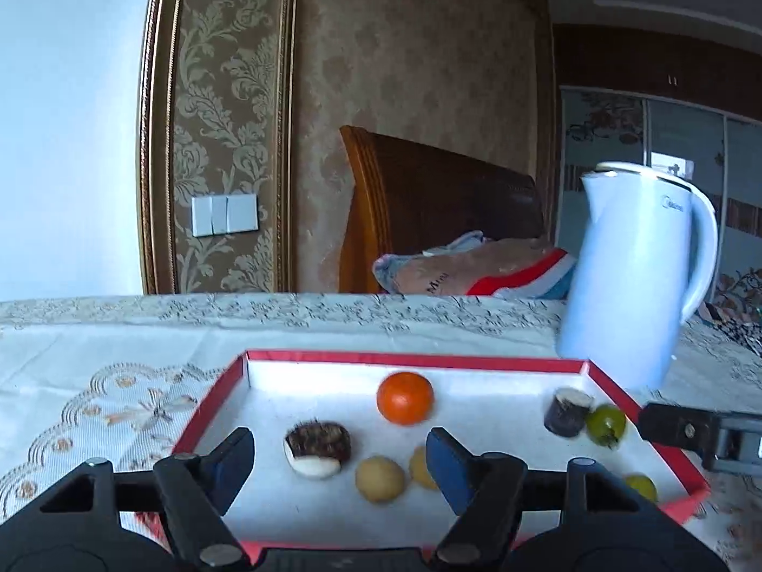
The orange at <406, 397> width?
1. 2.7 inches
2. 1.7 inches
2.
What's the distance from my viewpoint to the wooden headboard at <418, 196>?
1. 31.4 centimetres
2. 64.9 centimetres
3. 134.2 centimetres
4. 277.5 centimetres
3.
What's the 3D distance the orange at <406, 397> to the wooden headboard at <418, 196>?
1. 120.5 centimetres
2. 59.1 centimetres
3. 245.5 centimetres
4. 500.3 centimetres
1.
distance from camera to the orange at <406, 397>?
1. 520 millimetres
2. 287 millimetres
2.
